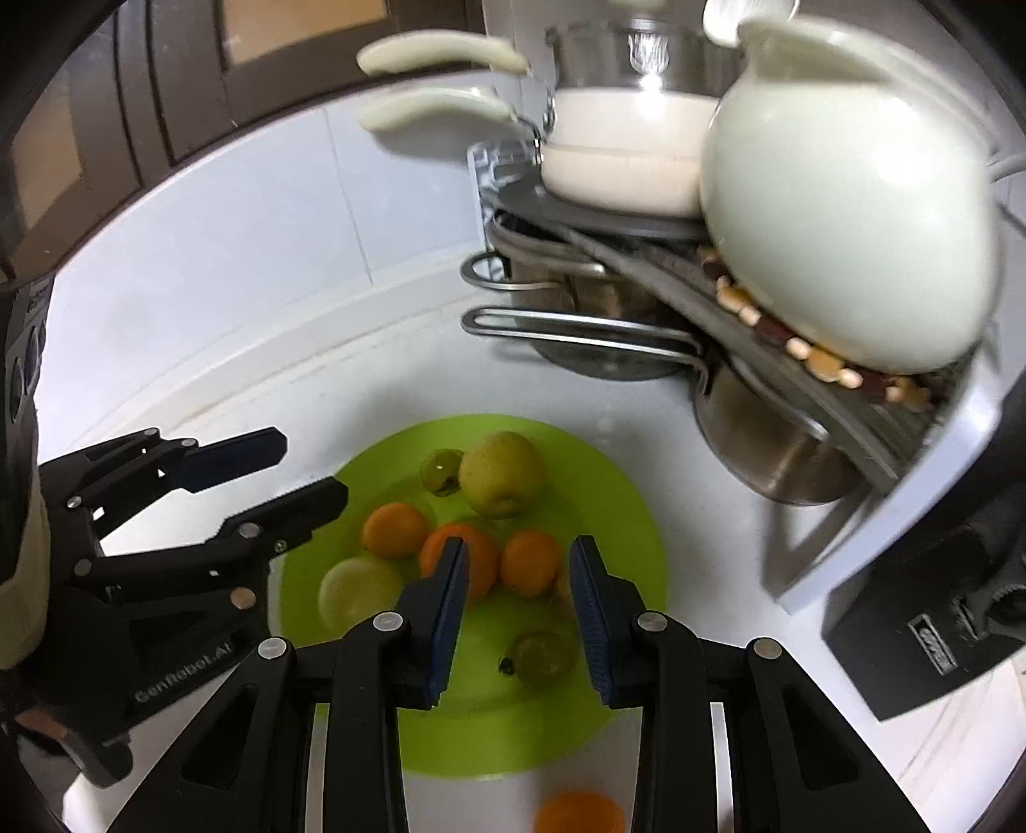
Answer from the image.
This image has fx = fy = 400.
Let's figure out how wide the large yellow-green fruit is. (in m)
Approximately 0.048 meters.
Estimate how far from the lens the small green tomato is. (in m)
Approximately 0.234 meters.
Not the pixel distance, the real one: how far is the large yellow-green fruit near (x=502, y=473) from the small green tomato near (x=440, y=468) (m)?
Approximately 0.047 meters.
